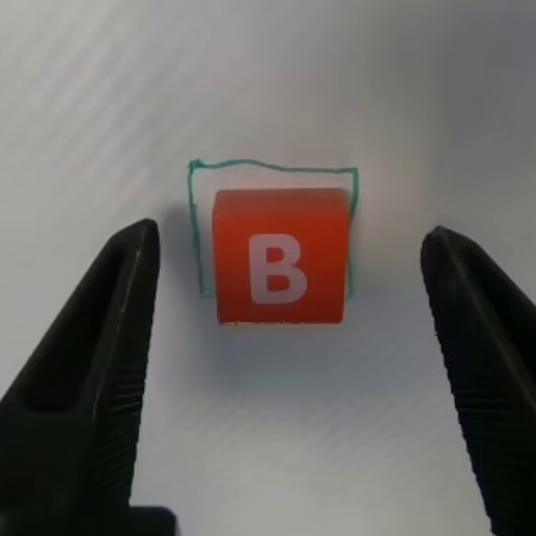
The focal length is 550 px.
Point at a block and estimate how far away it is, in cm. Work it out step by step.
Location: (280, 228)
Endpoints: (280, 190), (280, 323)
Size in the image = 323 - 190 = 133 px
Real size: about 3.1 cm
Depth = focal length * real size / size in the image = 550 * 3.1 / 133 = 12.8 cm
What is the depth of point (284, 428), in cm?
16.6
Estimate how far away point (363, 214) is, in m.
0.13
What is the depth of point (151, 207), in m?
0.13
